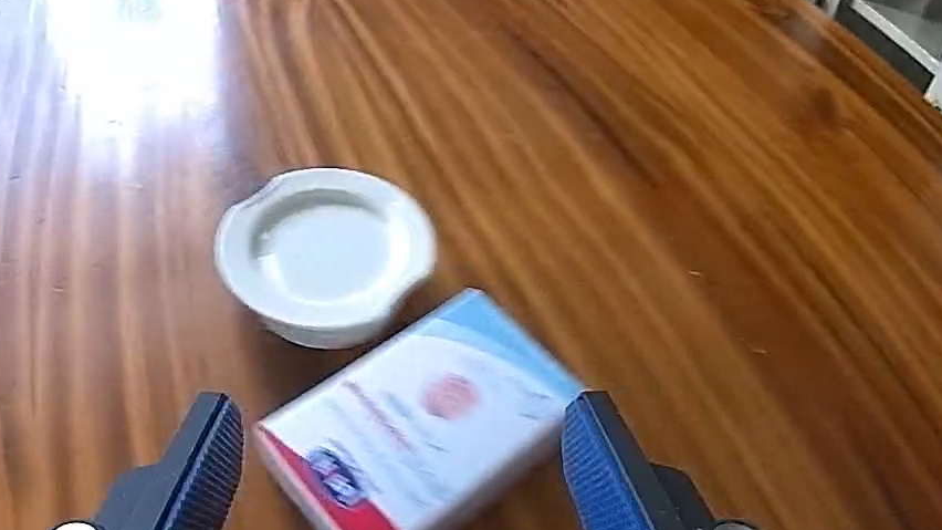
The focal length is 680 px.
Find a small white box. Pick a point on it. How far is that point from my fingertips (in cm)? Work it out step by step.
Where the fingertips would meet: pixel (395, 408), depth ≈ 13.1 cm
Small white box: pixel (398, 447), depth ≈ 15.7 cm
Ahead = object depth − fingertip depth = 15.7 − 13.1 = 2.6 cm
Right of the fingertips ≈ 0.1 cm
Down from the fingertips ≈ 1.7 cm
Total distance = √(ahead² + right² + down²) = √(2.6² + 0.1² + 1.7²) = 3.1 cm
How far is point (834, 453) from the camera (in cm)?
18.5
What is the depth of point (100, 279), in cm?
21.9
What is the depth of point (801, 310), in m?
0.229
